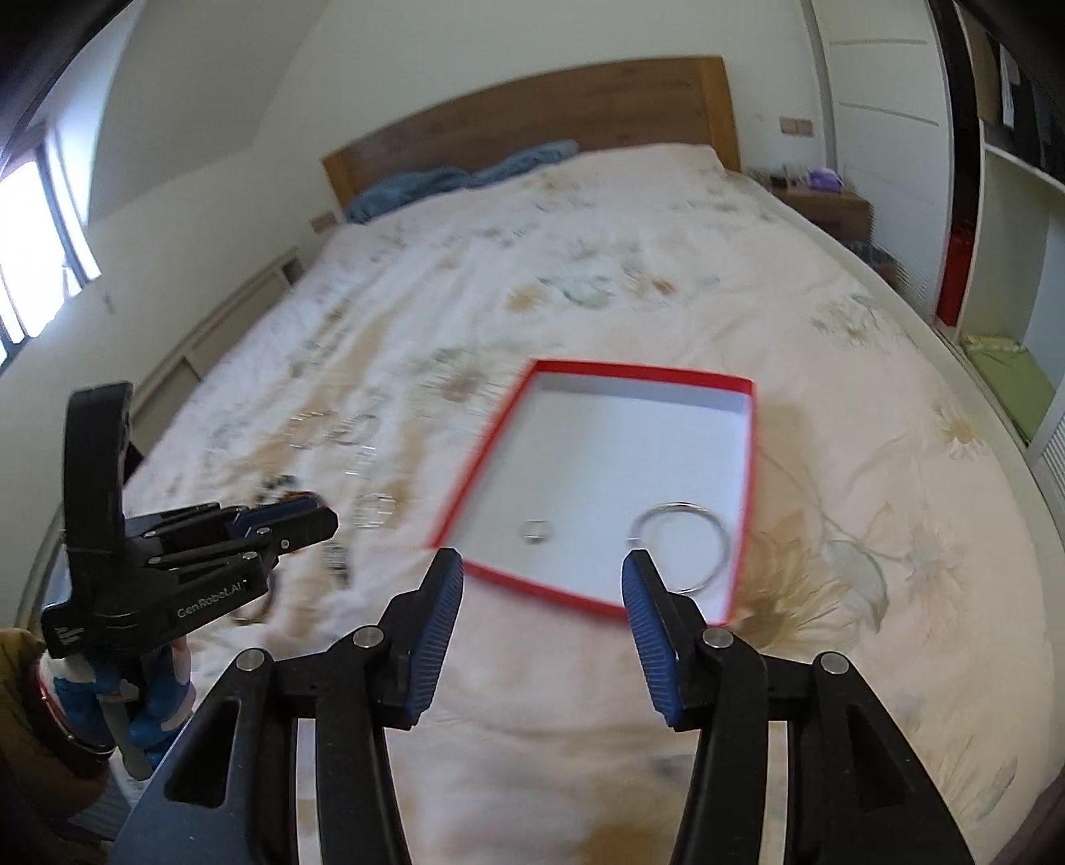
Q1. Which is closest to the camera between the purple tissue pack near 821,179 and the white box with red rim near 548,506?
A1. the white box with red rim

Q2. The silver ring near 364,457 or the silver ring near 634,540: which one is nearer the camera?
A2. the silver ring near 634,540

